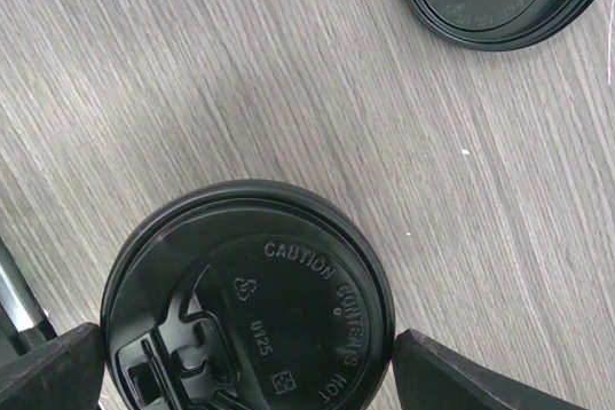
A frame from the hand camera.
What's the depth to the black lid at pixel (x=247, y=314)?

About 0.14 metres

